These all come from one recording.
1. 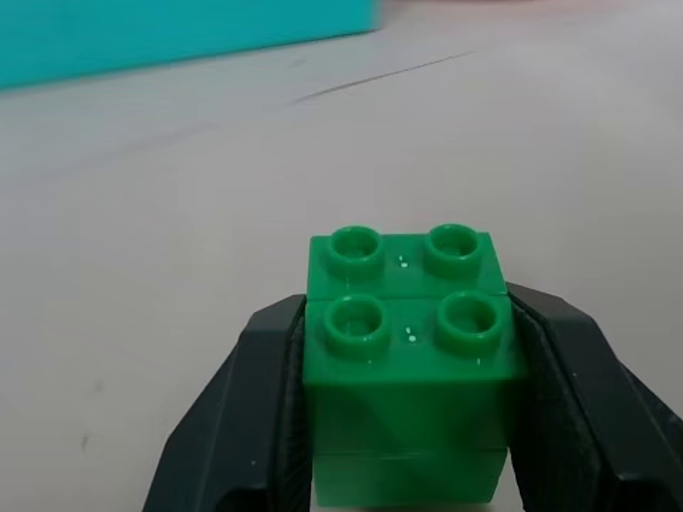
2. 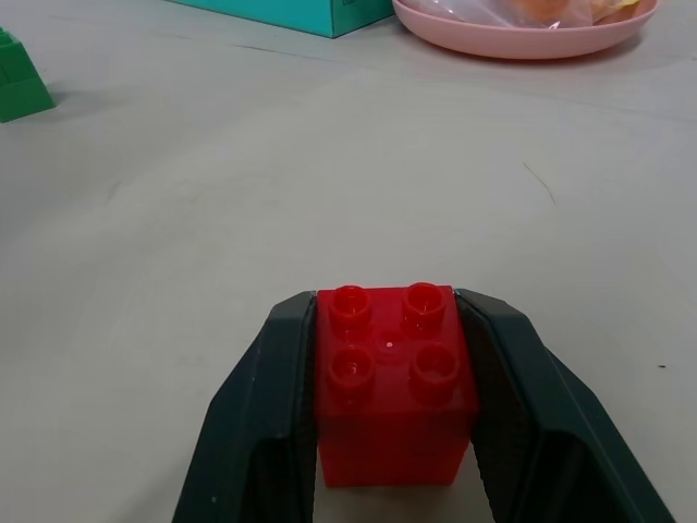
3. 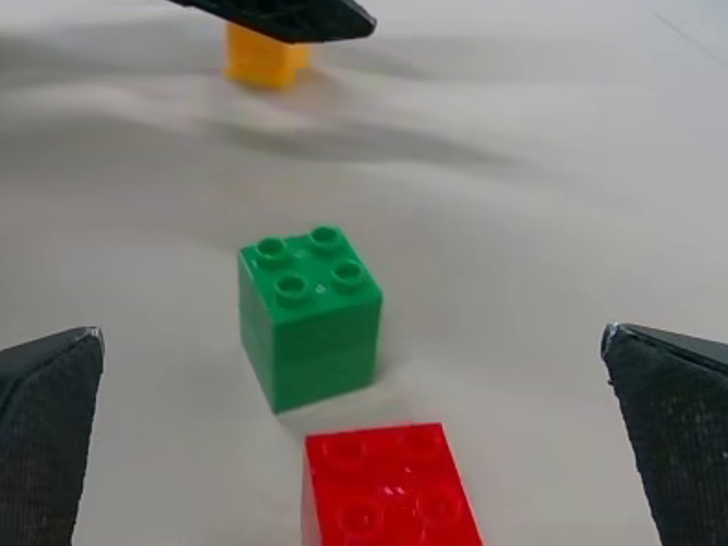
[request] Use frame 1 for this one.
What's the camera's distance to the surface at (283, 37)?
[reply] 0.266 m.
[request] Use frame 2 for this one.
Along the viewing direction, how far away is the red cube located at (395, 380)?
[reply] 0.075 m.
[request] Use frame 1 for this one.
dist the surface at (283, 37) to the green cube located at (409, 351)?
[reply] 0.223 m.
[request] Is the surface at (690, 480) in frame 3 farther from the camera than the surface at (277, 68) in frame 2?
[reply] No.
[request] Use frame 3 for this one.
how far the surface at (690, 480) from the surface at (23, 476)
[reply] 0.072 m.
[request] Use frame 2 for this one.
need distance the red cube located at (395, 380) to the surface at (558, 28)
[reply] 0.276 m.
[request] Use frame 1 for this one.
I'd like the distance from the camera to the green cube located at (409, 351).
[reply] 0.078 m.
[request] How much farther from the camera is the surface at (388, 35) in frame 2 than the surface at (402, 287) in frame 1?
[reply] 0.238 m.
